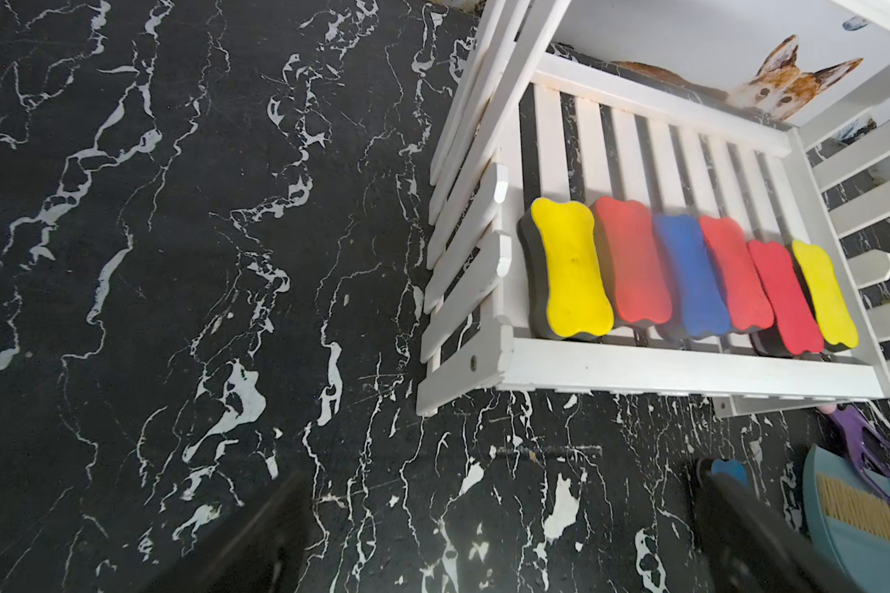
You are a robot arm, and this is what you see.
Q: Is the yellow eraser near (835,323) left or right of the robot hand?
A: Right
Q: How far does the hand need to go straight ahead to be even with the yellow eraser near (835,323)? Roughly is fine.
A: About 16 cm
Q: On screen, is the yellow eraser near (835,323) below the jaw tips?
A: No
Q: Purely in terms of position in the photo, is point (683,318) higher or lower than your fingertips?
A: Higher
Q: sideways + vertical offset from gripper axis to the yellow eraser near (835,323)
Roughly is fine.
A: 22 cm to the right and 7 cm down
